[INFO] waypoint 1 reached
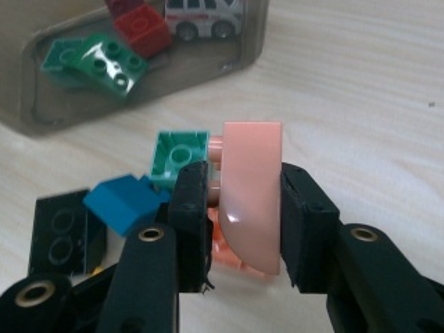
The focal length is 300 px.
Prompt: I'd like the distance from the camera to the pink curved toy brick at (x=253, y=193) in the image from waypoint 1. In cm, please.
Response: 10.4 cm

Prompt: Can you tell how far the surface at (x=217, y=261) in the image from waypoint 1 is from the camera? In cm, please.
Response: 16.4 cm

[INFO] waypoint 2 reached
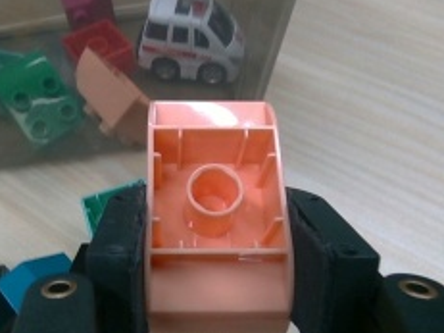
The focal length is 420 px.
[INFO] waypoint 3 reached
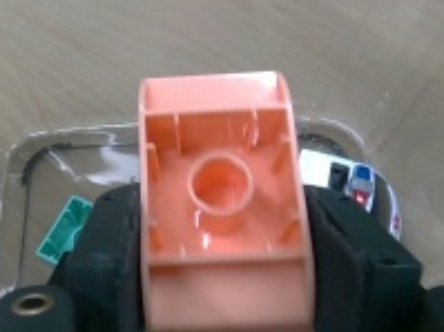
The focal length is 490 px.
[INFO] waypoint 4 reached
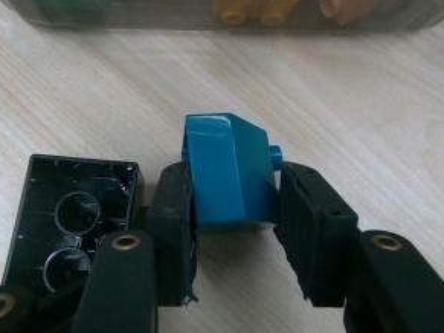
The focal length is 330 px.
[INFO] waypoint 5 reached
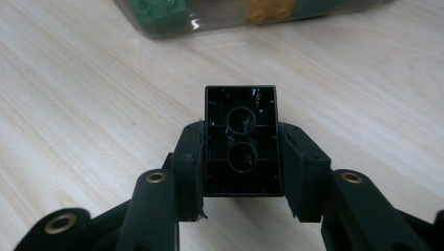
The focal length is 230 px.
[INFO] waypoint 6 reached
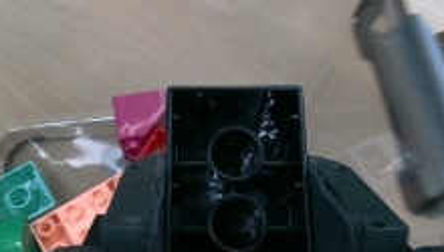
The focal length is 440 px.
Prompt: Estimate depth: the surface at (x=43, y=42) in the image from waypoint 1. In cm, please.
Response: 26.7 cm

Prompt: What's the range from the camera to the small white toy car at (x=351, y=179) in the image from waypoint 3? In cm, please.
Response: 21.1 cm

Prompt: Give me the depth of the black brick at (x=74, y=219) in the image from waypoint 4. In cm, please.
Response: 9.4 cm

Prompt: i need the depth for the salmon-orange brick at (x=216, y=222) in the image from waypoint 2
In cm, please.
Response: 9.5 cm

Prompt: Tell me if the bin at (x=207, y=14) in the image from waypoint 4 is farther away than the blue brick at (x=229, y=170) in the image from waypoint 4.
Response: yep

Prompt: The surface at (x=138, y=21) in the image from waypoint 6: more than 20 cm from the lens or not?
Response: yep

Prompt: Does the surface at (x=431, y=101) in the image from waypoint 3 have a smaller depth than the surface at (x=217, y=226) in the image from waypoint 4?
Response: nope

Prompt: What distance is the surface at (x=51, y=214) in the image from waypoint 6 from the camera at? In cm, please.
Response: 23.6 cm

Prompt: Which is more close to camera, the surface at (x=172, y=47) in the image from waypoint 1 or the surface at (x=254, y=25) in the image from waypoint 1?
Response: the surface at (x=254, y=25) in the image from waypoint 1

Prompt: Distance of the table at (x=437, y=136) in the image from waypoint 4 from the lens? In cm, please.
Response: 14.1 cm

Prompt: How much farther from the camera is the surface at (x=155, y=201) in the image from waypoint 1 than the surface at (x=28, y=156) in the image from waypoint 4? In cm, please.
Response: 4.6 cm

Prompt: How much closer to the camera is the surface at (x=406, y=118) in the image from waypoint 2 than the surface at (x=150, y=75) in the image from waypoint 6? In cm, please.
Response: 5.8 cm

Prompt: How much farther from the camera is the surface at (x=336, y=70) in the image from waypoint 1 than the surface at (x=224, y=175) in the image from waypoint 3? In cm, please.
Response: 11.7 cm

